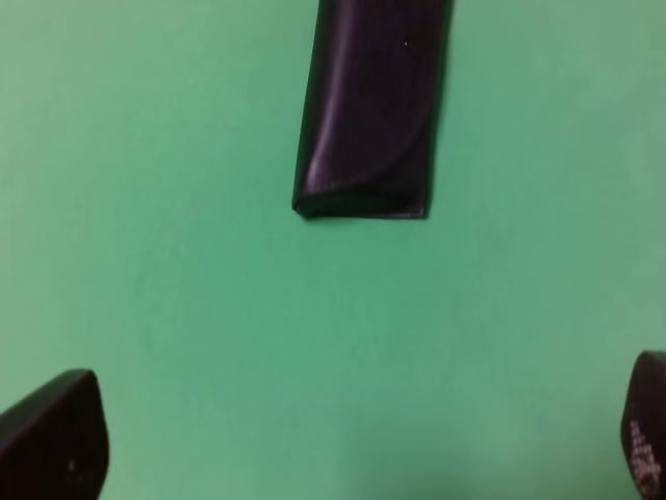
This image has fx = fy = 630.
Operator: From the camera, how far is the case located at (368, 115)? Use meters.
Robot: About 0.312 m.
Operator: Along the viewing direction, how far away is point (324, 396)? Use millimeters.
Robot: It's roughly 333 mm from the lens.
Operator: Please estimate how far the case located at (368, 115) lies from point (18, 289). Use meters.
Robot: ~0.209 m
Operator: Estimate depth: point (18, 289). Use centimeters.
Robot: 34.4 cm, roughly.
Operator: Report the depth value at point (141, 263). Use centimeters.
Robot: That's 34.4 cm.
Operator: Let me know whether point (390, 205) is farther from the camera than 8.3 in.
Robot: yes
